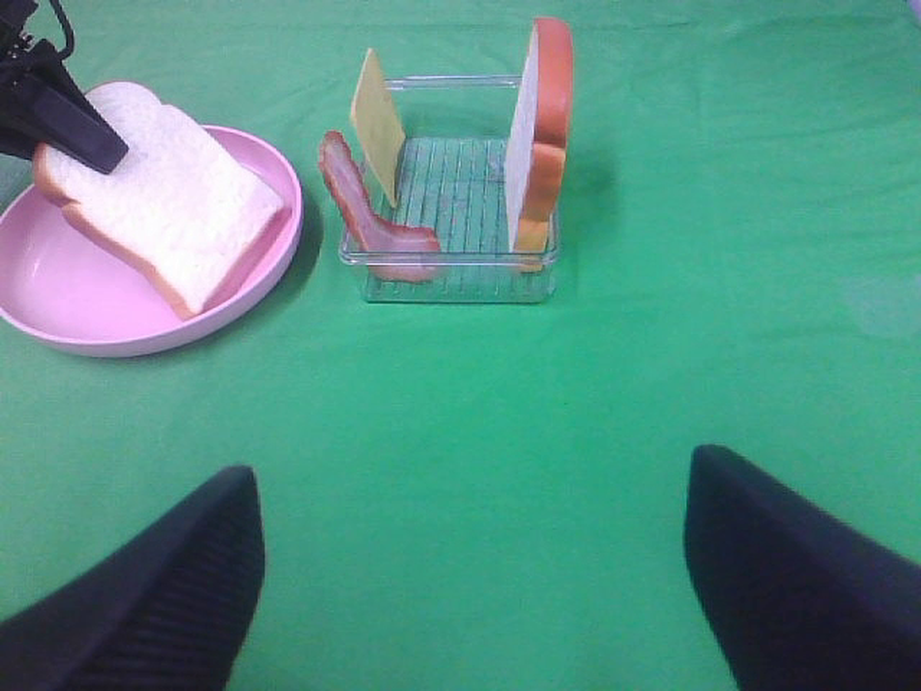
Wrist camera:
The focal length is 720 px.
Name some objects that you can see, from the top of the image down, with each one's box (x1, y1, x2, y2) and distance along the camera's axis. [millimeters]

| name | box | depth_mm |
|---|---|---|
| yellow cheese slice | [350, 49, 406, 207] | 510 |
| pink plate | [0, 125, 302, 357] | 480 |

